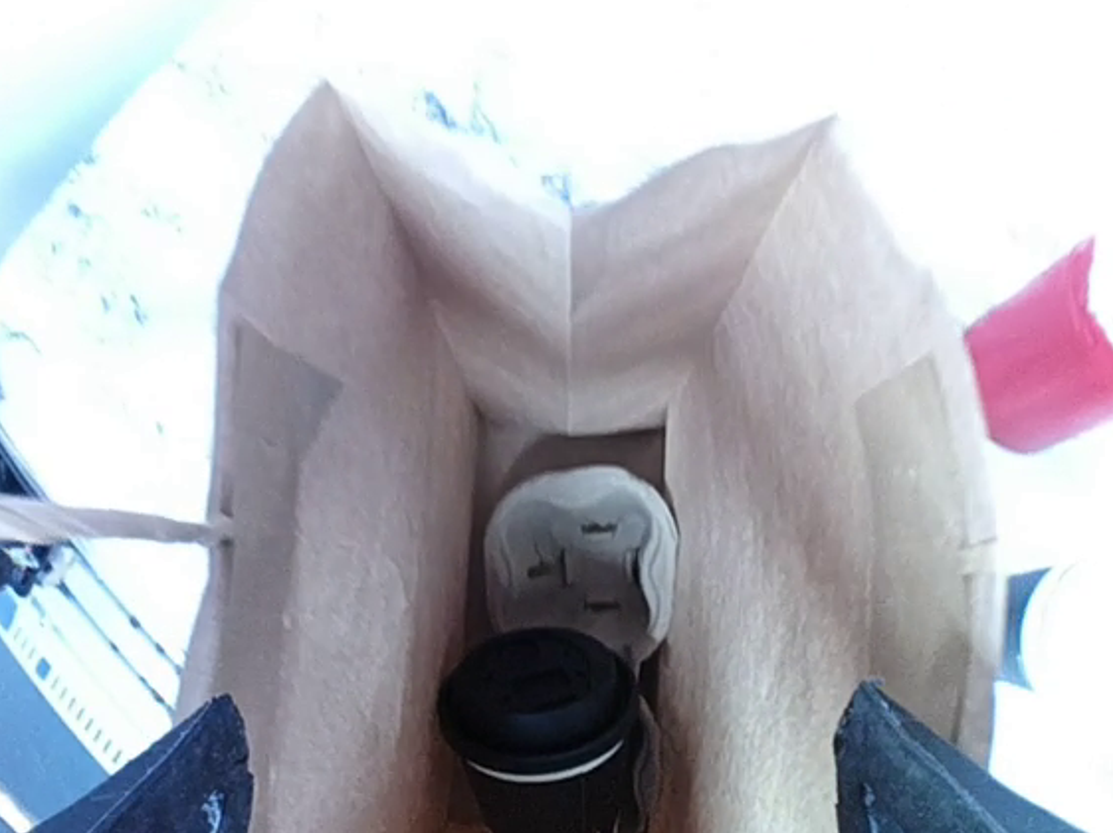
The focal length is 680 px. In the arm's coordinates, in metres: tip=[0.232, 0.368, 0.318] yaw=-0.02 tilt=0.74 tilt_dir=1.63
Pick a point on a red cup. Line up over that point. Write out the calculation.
Red cup: pixel (1052, 374)
Where the gripper would land: (573, 642)
Error right in the image: about 0.273 m
Error up in the image: about 0.119 m
Image right, in the arm's axes = (cos(yaw), sin(yaw)) = (cos(-0.02), sin(-0.02)) = (1.000, -0.020)
Image up, in the arm's axes = (-sin(yaw), cos(yaw)) = (0.020, 1.000)
Move = error right * image right + error up * image up = 0.273 * (1.000, -0.020) + 0.119 * (0.020, 1.000) = (0.275, 0.114) m
New position = tip + move = (0.232, 0.368) + (0.275, 0.114) = (0.507, 0.482) m
Distance to move = sqrt(0.275^2 + 0.114^2) = 0.298 m
Already lined up (within 0.02 m)? 0.298 >= 0.02, so no
